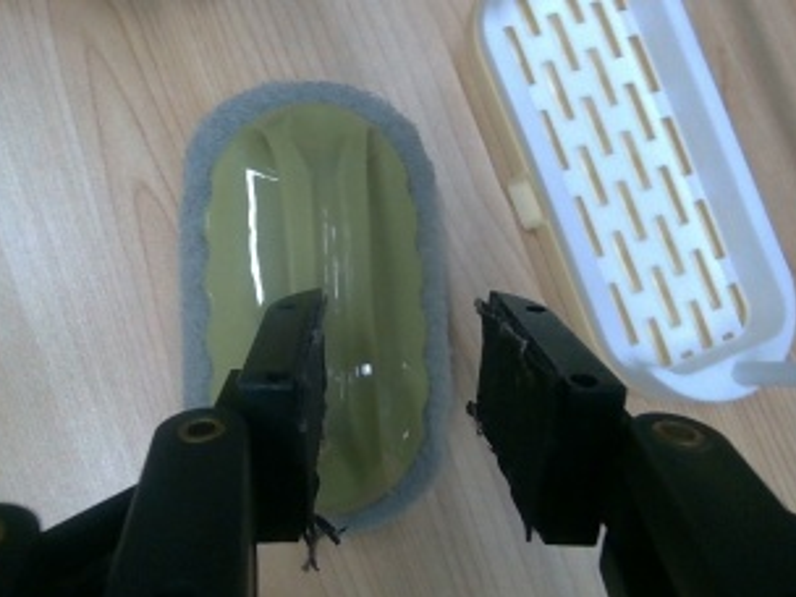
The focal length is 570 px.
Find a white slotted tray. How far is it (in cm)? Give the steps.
Location: (627, 163)
Endpoints: (542, 227), (736, 149)
Apparent span = sqrt((736 - 542)**2 + (227 - 149)**2) = 209 px
Actual span ~ 7.1 cm
Depth = focal length * actual span / apparent span = 570 * 7.1 / 209 = 19.4 cm
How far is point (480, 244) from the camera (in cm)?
20.1
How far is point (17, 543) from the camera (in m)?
0.06
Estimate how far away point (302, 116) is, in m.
0.15
